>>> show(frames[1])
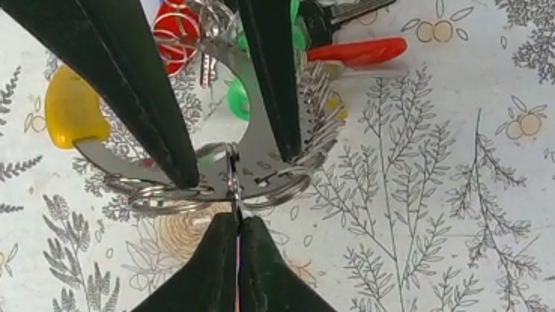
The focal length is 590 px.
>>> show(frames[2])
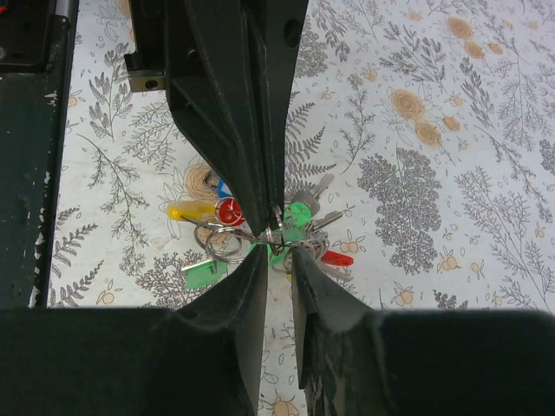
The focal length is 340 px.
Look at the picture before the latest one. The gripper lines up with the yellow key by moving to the left.
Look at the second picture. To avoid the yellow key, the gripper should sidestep right.
